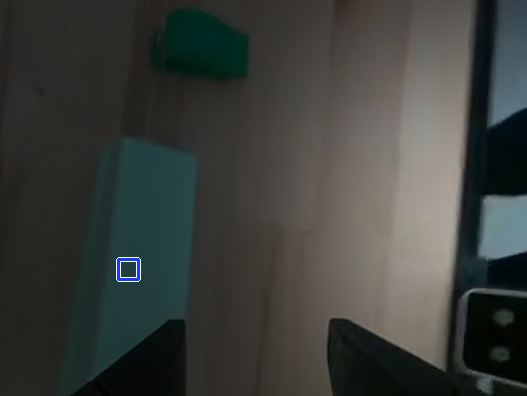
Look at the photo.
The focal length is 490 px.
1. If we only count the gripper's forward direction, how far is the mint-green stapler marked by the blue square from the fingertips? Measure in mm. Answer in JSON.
{"answer_mm": 43}
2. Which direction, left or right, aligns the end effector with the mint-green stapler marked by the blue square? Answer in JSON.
{"answer": "left"}
